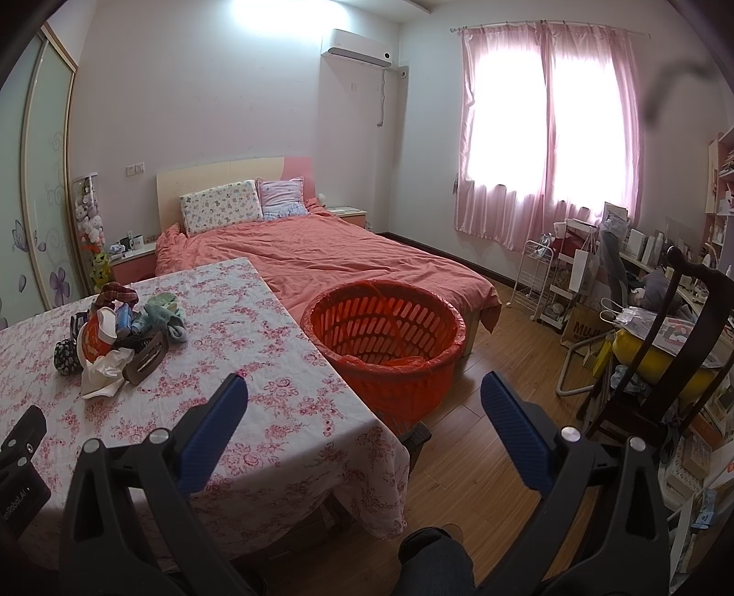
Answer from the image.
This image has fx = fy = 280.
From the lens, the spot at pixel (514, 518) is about 0.67 m away.
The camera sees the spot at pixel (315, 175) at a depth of 2.70 m.
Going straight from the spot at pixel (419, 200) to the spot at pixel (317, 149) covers 1.29 m.
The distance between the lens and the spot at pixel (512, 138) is 1.97 m.
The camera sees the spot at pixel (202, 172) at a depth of 1.93 m.
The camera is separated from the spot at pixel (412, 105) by 2.73 m.
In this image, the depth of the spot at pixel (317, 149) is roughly 2.58 m.
